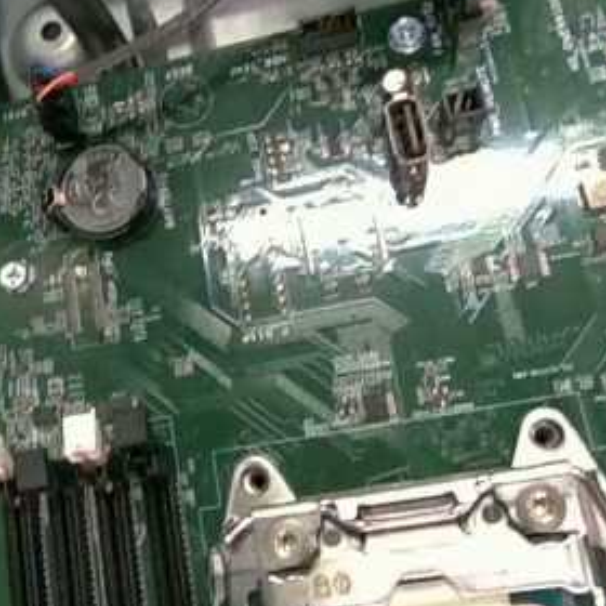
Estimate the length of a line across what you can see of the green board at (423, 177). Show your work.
Actual size ~ 9.9 cm
Edge pixels: (381, 8), (495, 464)
Apparent size = sqrt((495 - 381)**2 + (464 - 8)**2) = 470 px
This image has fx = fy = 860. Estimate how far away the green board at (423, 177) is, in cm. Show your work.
Depth = focal length * actual size / apparent size = 860 * 9.9 / 470 = 18.1 cm
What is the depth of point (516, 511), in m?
0.152
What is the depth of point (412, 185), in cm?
17.6
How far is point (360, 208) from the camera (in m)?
0.178
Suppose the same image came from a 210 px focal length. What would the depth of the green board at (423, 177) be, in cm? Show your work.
Depth = focal length * actual size / apparent size = 210 * 9.9 / 470 = 4.4 cm
